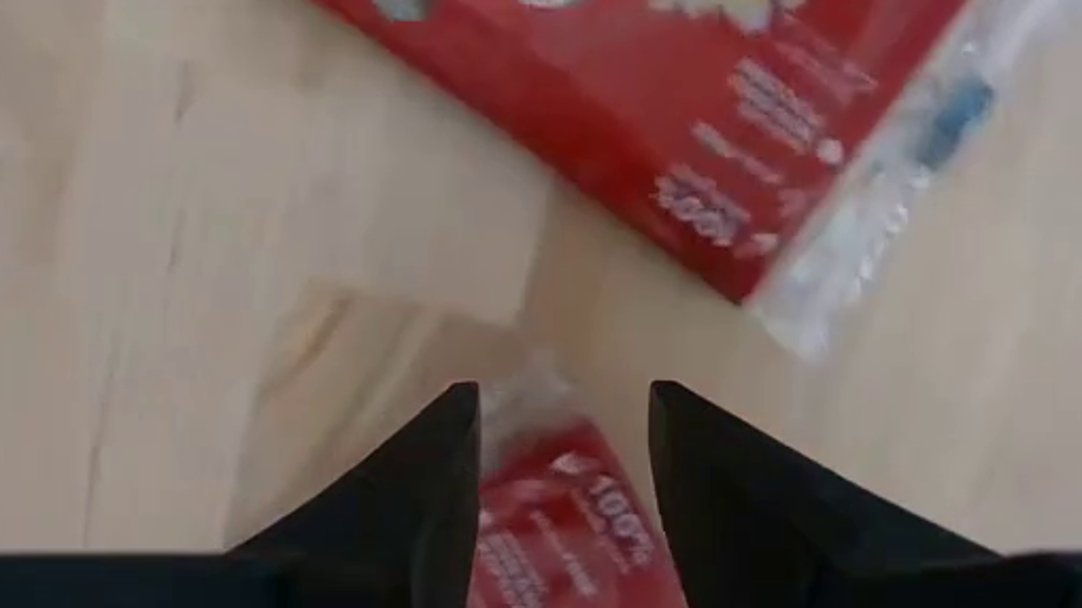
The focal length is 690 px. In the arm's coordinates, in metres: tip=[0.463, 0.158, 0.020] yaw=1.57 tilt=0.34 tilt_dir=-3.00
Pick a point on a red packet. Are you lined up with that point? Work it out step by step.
Red packet: at (685, 39)
Spot straight below the gripper: (569, 385)
Offset right in the image ≈ 0.018 m
Offset up in the image ≈ 0.060 m
Image right, in the arm's axes = (cos(yaw), sin(yaw)) = (cos(1.57), sin(1.57)) = (0.001, 1.000)
Image up, in the arm's axes = (-sin(yaw), cos(yaw)) = (-1.000, 0.001)
Move = offset right × image right + offset up × image up = 0.018 × (0.001, 1.000) + 0.060 × (-1.000, 0.001) = (-0.060, 0.018) m
New position = tip + move = (0.463, 0.158) + (-0.060, 0.018) = (0.403, 0.176) m
Distance to move = √((-0.060)² + 0.018²) = 0.063 m
Lined up (within 0.02 m)? 0.063 ≥ 0.02, so no
